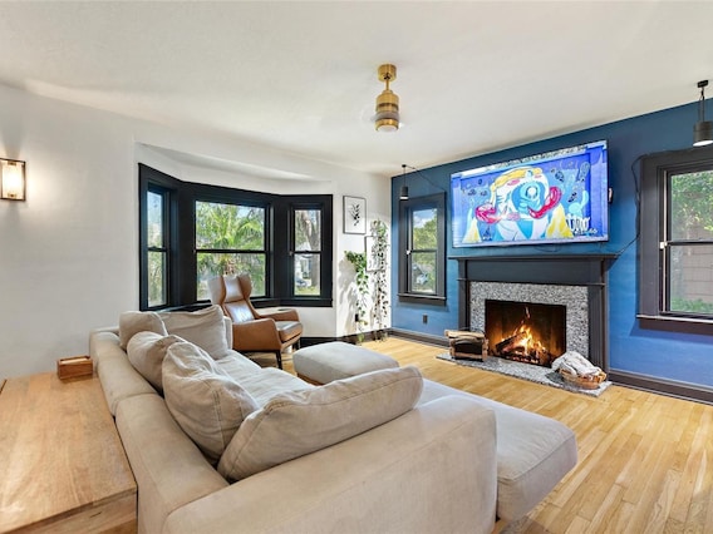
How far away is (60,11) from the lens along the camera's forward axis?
1.78 meters

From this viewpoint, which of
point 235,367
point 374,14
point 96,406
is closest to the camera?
point 96,406

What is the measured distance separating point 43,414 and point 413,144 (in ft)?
12.1

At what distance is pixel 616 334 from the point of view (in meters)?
3.29

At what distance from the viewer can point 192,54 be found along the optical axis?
2161 millimetres

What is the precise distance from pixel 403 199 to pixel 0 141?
411 centimetres

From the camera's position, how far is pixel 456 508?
3.48 feet

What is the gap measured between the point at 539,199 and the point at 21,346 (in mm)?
4773

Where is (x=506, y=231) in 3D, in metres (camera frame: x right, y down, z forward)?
(1.69, -0.40, 3.94)

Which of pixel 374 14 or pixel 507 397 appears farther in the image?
pixel 507 397

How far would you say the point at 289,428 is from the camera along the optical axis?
2.89 ft

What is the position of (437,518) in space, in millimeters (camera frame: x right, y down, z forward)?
(236, 733, 1012)

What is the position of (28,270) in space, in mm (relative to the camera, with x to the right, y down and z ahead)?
(-2502, 24, 2602)

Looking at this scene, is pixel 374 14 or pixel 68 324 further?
pixel 68 324

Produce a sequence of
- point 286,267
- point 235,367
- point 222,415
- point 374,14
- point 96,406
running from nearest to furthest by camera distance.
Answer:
point 222,415 → point 96,406 → point 374,14 → point 235,367 → point 286,267

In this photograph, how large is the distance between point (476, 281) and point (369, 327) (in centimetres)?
170

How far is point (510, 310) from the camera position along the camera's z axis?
4.10m

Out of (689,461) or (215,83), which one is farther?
(215,83)

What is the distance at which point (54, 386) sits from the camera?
5.24 ft

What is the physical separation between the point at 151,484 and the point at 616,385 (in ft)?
12.6

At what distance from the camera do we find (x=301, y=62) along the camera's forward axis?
2239 mm

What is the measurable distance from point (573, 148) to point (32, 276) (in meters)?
4.84

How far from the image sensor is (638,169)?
3151 millimetres
